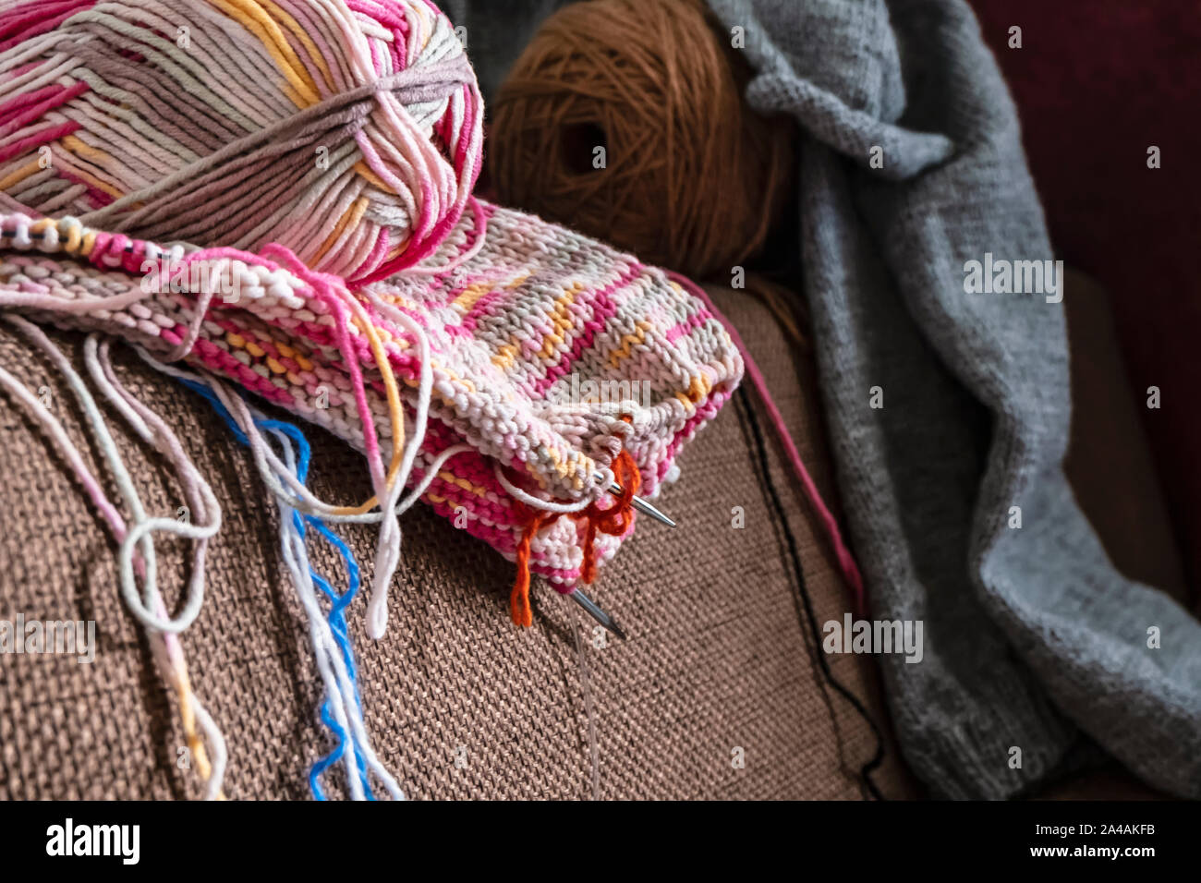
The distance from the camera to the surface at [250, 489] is 11.4 inches.
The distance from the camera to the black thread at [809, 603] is 17.6 inches.
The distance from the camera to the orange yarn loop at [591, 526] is 12.9 inches.
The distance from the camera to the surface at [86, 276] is 10.7 inches.
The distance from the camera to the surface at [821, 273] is 19.2 inches.
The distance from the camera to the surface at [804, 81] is 18.2 inches.
